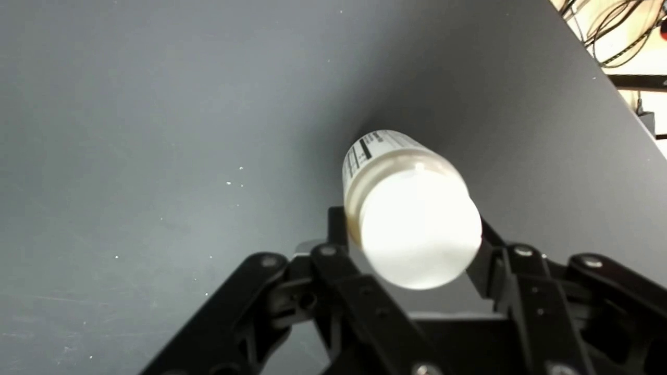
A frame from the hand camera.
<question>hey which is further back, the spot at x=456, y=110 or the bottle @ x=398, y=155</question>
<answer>the spot at x=456, y=110</answer>
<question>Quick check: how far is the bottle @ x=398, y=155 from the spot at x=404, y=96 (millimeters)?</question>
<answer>95 millimeters</answer>
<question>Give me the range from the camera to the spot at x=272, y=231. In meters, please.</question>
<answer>0.258 meters</answer>
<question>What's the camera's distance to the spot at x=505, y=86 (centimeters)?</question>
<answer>23.3 centimeters</answer>
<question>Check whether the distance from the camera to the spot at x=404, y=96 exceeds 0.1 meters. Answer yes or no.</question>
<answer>yes</answer>
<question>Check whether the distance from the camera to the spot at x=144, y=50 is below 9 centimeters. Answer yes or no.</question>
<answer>no</answer>
